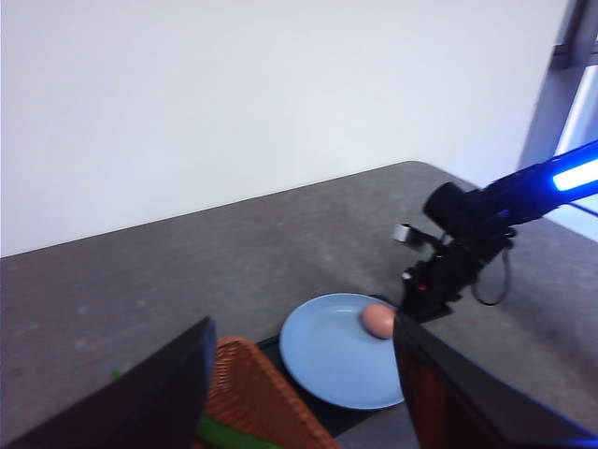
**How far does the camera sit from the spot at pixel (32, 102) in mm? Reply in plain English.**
The spot at pixel (32, 102) appears at a camera distance of 646 mm.

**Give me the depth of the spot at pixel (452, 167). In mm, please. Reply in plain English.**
Along the camera's viewing axis, the spot at pixel (452, 167) is 1398 mm out.

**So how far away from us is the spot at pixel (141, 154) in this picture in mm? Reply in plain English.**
The spot at pixel (141, 154) has a depth from the camera of 781 mm.

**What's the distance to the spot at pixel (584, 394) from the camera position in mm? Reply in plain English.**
The distance from the camera to the spot at pixel (584, 394) is 576 mm.

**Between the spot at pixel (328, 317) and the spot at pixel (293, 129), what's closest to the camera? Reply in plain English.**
Comparing the spot at pixel (328, 317) with the spot at pixel (293, 129), the nearer to the camera is the spot at pixel (328, 317).

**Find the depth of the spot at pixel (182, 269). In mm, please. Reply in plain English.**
Measured from the camera, the spot at pixel (182, 269) is 735 mm away.

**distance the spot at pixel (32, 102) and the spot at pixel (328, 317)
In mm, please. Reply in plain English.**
From the spot at pixel (32, 102) to the spot at pixel (328, 317) it is 557 mm.

